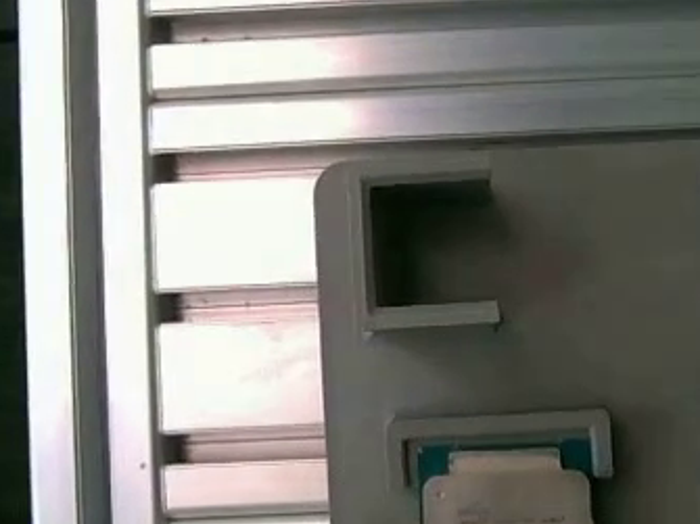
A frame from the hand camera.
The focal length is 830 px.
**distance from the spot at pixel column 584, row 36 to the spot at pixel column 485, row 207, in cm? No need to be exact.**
6

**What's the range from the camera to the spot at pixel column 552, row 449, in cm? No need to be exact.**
21

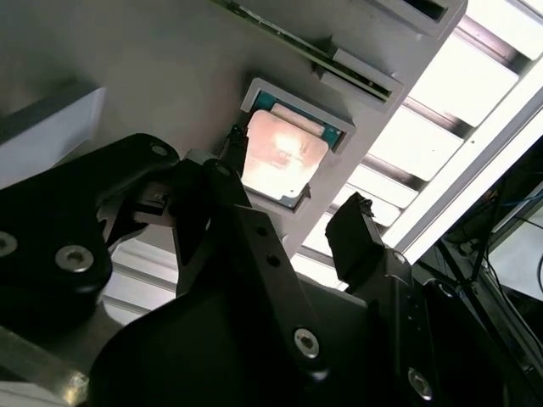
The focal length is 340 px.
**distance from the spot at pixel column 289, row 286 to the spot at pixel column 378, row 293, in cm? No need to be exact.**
3

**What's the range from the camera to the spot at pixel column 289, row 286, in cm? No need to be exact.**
7

